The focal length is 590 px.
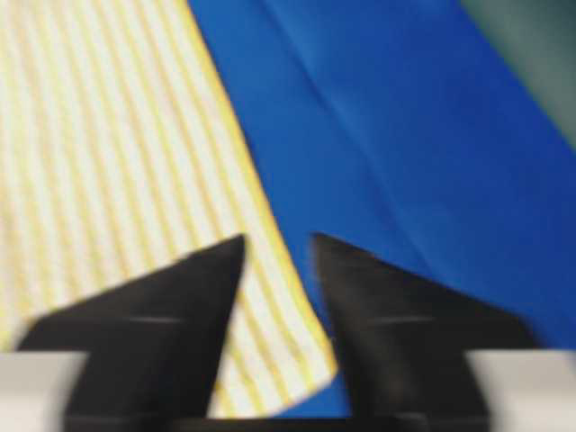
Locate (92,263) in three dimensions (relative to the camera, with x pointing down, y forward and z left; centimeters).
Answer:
(2.1, 31.7, 10.4)

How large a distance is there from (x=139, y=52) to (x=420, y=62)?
0.18 m

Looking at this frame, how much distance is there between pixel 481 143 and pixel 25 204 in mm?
263

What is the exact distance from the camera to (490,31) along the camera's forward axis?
368 millimetres

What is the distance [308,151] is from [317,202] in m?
0.03

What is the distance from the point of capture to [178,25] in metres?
0.39

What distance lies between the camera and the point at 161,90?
0.37m

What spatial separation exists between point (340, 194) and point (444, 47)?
0.12 m

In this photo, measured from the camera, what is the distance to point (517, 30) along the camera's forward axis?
0.36 meters

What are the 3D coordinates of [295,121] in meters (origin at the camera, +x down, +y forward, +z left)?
(-0.062, 0.350, -0.007)

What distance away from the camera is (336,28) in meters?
0.38

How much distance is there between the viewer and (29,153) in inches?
13.79

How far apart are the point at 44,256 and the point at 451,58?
0.26m

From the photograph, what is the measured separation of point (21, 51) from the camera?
38.9 centimetres

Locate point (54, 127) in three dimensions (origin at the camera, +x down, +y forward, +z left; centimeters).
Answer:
(-6.0, 35.8, 14.1)

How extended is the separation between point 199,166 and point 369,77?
0.386ft

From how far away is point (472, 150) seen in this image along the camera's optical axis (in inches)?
13.05

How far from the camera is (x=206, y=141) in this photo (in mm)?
347
